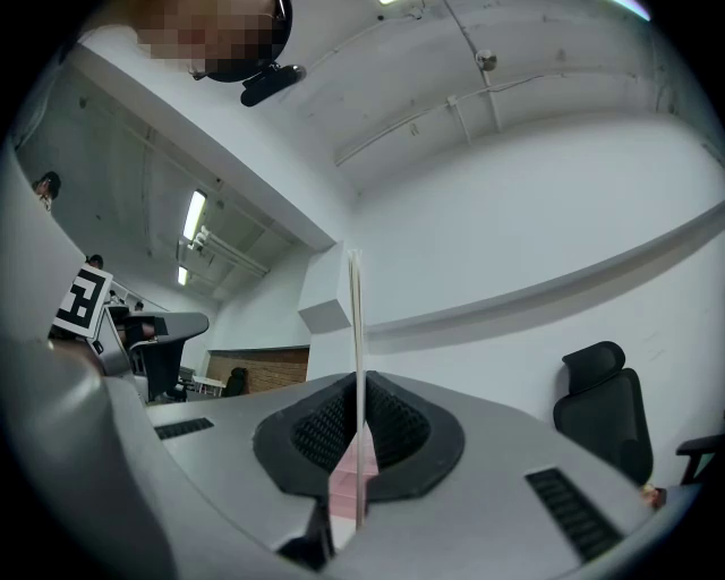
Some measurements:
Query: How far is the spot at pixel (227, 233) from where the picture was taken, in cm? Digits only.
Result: 264.3
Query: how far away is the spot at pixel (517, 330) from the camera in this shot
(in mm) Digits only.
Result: 661
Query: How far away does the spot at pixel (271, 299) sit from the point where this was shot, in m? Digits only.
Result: 2.235
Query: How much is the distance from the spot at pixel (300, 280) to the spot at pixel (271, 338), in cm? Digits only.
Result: 75.1
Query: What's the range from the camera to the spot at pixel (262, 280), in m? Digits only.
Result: 2.915
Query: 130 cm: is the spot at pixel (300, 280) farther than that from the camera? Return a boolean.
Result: True
